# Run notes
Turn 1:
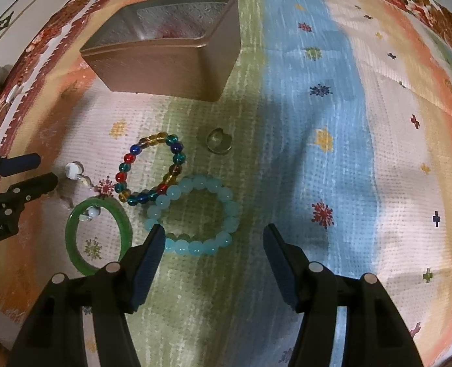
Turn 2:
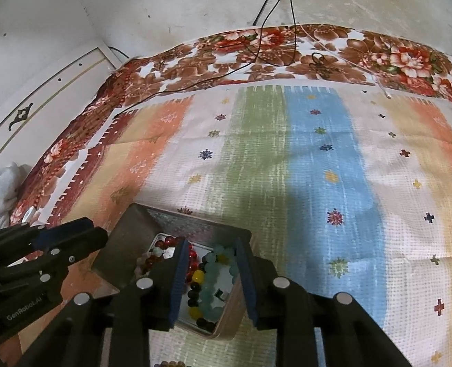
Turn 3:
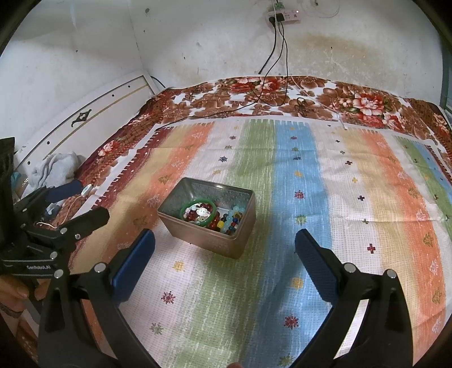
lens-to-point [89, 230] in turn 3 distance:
0.107 meters
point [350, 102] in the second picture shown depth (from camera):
0.367 meters
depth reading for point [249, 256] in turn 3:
0.260 meters
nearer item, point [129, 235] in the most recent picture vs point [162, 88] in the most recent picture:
Point [129, 235] in the most recent picture
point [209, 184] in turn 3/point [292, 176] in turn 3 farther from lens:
Point [292, 176] in turn 3
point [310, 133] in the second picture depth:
0.328 meters
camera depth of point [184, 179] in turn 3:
0.327 meters
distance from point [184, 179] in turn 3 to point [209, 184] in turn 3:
0.055 meters
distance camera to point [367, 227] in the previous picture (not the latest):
0.197 meters
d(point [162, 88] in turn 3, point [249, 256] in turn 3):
1.269 meters
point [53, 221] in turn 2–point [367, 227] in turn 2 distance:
0.549 meters
